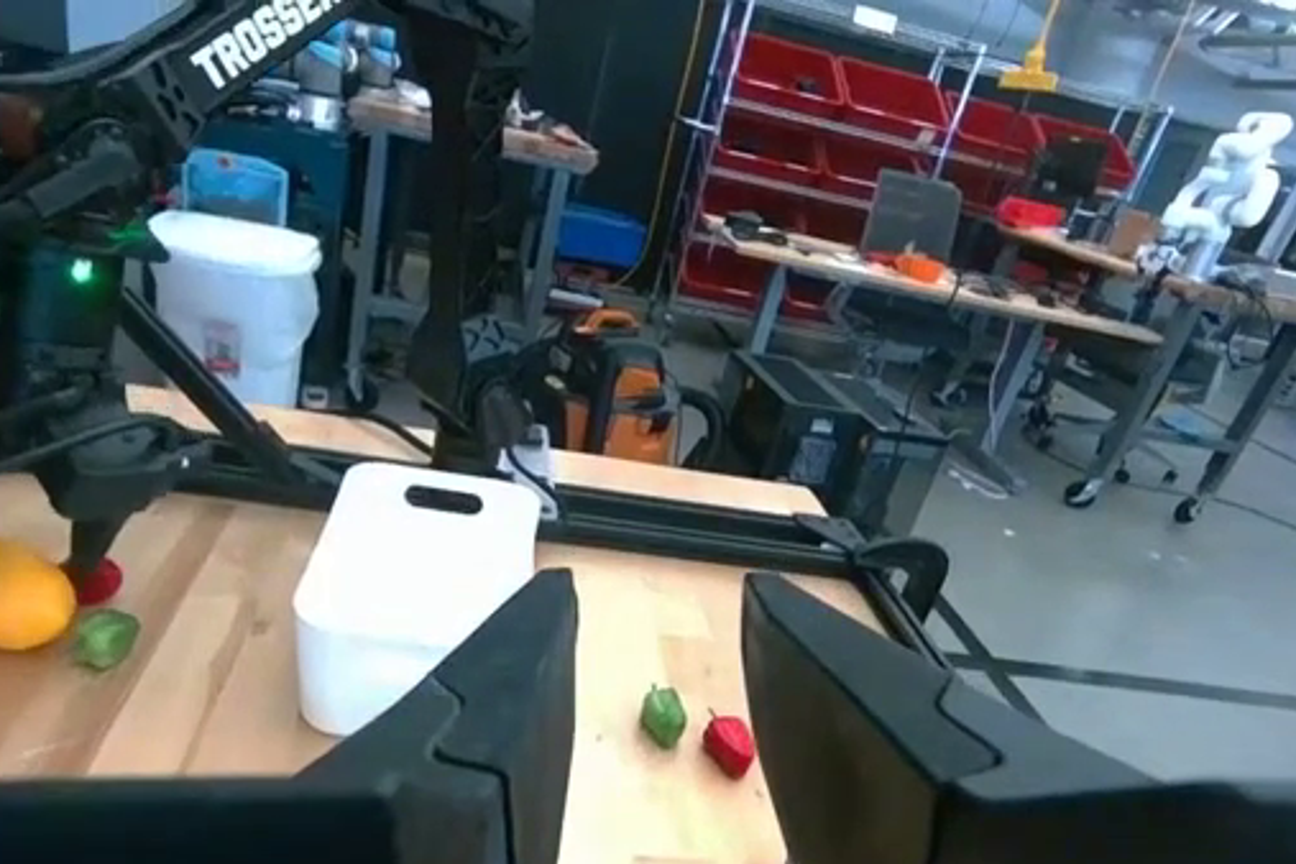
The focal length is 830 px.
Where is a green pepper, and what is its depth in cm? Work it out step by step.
Location: (106, 635)
Edge pixels: (95, 669), (114, 610)
Size in the image = √((114 - 95)² + (669 - 610)²) = 62 px
True size ≈ 3.4 cm
Distance = focal length · true size / size in the image = 830 · 3.4 / 62 = 45.5 cm
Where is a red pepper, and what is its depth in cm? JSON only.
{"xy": [724, 742], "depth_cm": 50.7}
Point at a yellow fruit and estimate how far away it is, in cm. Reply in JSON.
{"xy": [21, 612], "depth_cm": 45.5}
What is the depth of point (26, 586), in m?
0.46
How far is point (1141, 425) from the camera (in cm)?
371.1
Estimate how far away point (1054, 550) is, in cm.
329.4
